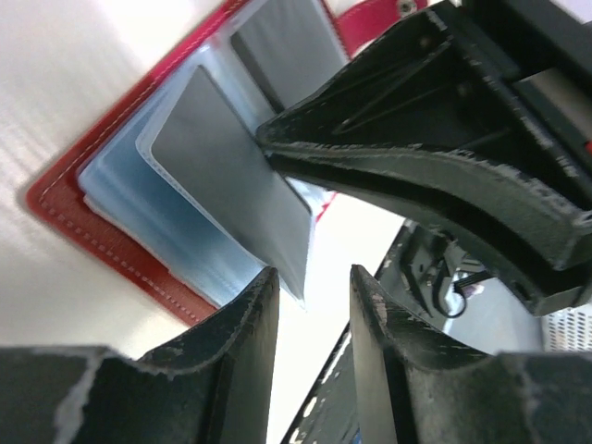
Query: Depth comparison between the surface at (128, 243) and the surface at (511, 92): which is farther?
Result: the surface at (128, 243)
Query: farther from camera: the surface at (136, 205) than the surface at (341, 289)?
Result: no
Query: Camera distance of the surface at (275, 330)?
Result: 13.1 centimetres
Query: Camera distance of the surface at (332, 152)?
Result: 14.1 centimetres
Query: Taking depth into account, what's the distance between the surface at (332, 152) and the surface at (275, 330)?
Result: 6.4 centimetres
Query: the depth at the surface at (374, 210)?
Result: 25.2 centimetres
